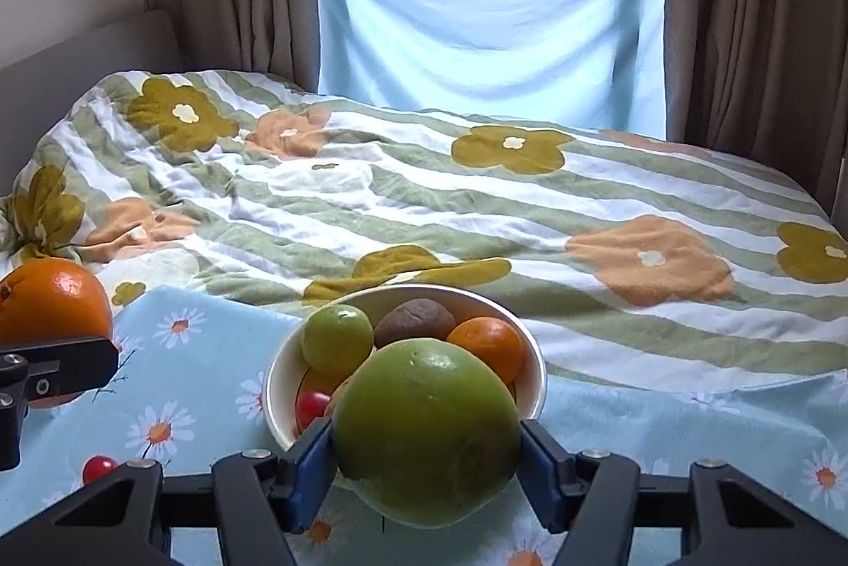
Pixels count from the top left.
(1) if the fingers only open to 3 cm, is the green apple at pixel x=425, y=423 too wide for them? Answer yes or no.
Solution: yes
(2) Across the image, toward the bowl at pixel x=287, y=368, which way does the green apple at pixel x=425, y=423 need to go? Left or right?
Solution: left
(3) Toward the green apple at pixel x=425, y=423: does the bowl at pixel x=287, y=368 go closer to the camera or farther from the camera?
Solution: closer
